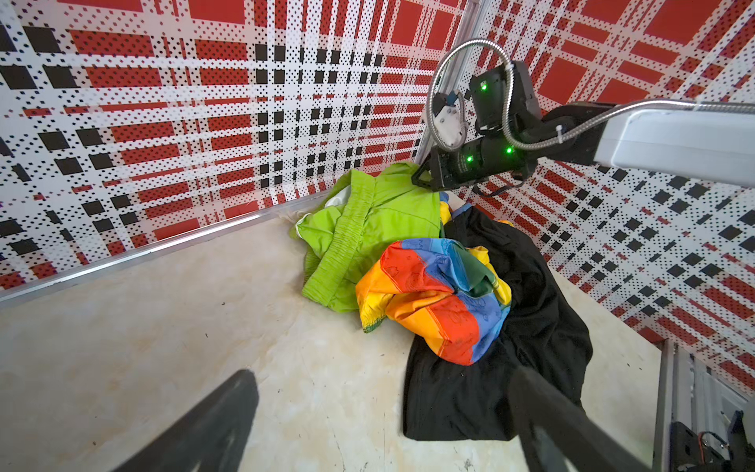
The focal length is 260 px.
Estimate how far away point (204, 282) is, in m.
0.419
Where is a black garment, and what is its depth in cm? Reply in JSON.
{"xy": [454, 397], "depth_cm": 38.3}
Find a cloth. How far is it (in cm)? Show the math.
Location: (433, 286)
Edges: (369, 270), (505, 318)
Size in pixels = √((505 - 369)² + (318 - 270)²) = 144 px
Actual size ≈ 20.8 cm
Distance = focal length · actual size / size in pixels = 260 · 20.8 / 144 = 37.6 cm
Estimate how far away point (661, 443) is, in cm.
41.5
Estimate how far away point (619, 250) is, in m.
0.598
